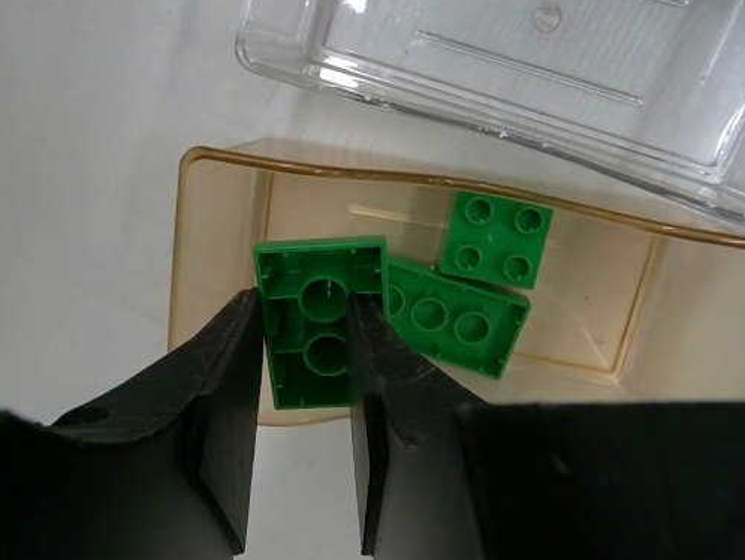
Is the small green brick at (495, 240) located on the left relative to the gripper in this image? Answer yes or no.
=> No
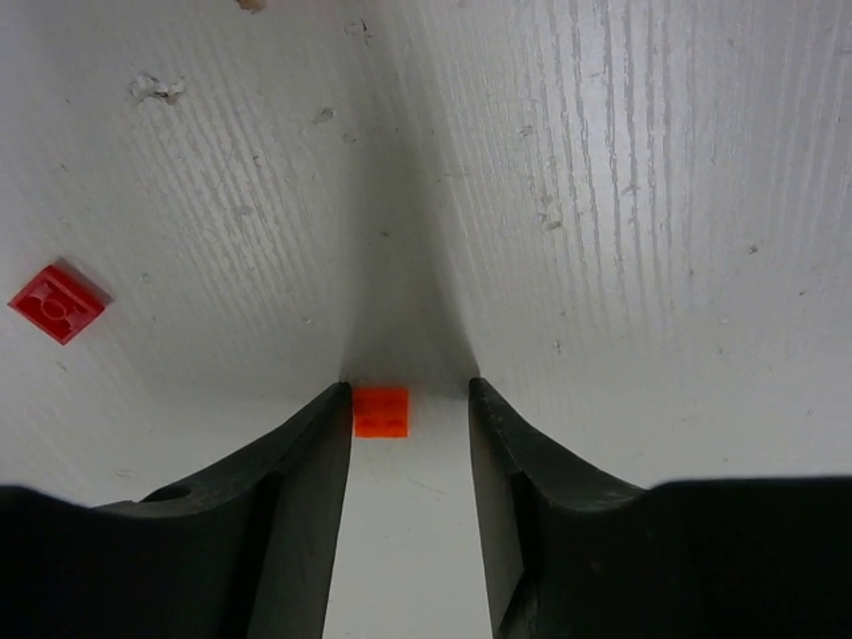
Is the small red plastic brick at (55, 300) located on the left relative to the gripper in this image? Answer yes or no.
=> Yes
